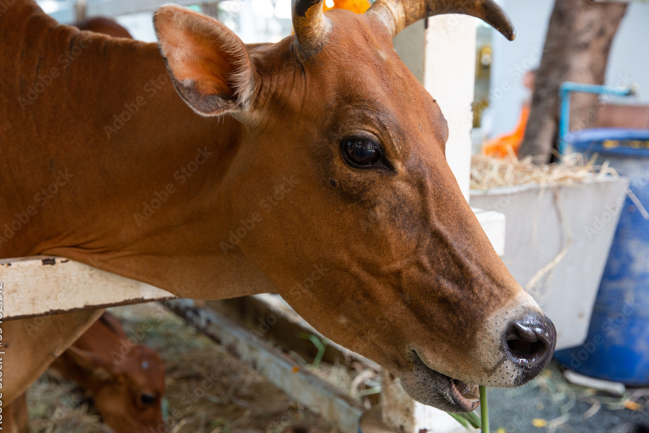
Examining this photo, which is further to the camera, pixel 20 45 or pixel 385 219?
pixel 20 45

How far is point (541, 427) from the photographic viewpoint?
11.4 ft

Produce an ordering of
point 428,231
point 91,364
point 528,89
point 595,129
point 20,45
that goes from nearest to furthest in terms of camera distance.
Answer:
point 428,231
point 20,45
point 91,364
point 595,129
point 528,89

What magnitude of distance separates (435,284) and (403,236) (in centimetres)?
13

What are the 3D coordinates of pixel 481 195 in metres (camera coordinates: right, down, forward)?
(0.81, -0.11, 2.96)

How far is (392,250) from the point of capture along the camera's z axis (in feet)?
4.55

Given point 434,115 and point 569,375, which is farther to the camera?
point 569,375

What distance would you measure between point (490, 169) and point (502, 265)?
7.52ft

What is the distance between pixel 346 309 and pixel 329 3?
1197 mm

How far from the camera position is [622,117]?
26.3 ft

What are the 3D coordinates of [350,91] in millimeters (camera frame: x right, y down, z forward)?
(66, -313, 1430)

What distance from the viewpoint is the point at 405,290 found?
54.6 inches

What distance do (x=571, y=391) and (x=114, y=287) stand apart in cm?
334

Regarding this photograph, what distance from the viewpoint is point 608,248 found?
3.76 meters

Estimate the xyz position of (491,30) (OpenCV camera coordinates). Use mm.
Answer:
(3825, -4253, 13139)

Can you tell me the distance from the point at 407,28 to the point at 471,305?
104 cm

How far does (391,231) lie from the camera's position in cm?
139

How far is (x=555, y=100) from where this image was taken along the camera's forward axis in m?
5.37

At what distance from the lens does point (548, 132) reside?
17.5 feet

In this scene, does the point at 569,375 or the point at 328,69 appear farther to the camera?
the point at 569,375

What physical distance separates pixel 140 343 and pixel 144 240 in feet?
9.95

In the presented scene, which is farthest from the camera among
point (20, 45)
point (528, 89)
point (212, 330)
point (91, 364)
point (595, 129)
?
point (528, 89)

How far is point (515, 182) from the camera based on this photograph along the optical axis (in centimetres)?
334
